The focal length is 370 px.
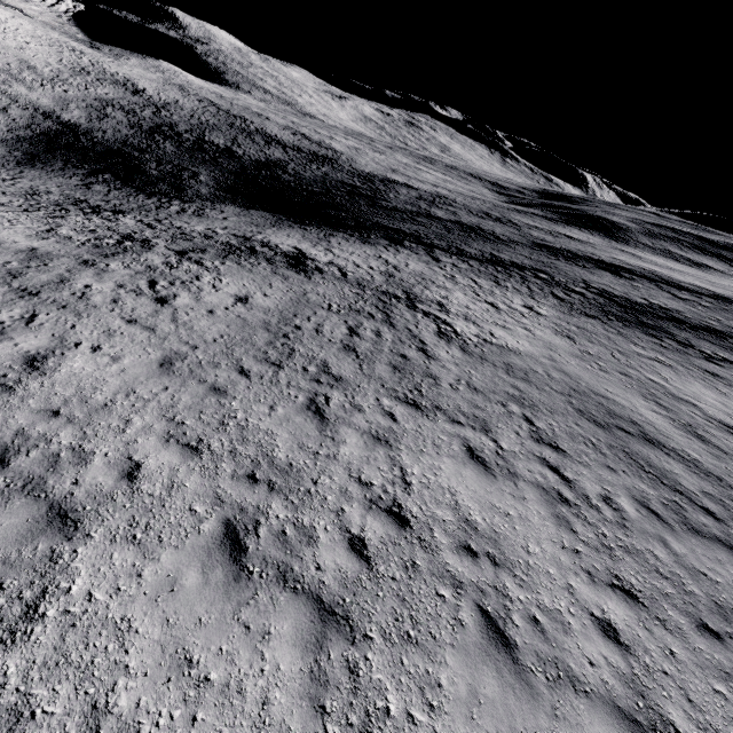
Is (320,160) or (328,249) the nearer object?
(328,249)

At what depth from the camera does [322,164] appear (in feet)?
246

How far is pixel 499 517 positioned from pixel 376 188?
6758cm

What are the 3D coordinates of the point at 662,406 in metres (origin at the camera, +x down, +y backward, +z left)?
(1.58, -14.69, -11.86)

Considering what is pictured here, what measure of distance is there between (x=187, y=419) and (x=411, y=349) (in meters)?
8.62

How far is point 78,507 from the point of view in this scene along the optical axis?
5.54m

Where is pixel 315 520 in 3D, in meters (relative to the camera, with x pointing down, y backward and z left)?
(2.65, -6.31, 0.88)

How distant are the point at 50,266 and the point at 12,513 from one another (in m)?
13.1

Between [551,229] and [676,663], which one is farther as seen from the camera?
[551,229]

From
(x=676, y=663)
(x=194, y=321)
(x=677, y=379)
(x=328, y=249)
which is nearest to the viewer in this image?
(x=676, y=663)

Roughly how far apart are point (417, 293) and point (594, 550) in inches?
660

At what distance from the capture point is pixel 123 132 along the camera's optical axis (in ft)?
201

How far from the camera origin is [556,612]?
5.82 metres

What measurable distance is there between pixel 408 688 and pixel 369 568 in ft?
5.12

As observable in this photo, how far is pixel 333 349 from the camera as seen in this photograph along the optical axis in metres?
12.7

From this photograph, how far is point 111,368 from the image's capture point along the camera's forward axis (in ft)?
29.2

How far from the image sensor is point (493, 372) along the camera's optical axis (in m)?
13.9

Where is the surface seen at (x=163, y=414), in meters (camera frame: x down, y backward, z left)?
(1.02, -7.84, 4.35)

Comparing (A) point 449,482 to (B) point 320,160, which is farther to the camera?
(B) point 320,160

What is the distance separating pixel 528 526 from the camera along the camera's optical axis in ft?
24.0

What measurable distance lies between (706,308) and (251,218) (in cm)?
4431

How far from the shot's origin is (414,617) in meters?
5.23

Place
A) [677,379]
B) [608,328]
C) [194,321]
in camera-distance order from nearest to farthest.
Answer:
[194,321], [677,379], [608,328]
